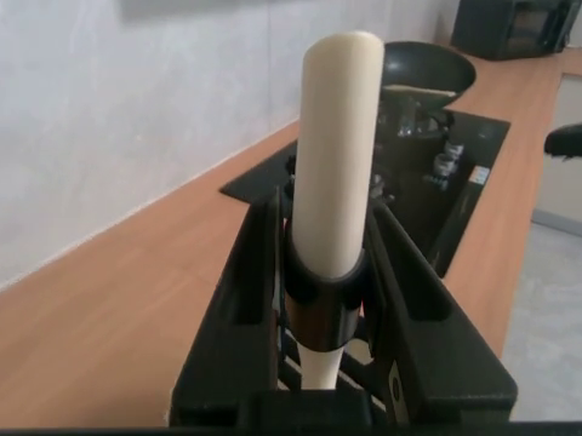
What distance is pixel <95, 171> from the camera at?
Somewhere near 59 cm.
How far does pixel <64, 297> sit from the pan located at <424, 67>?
I'd say 96 cm.
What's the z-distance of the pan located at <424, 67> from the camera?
It's 102 cm away.
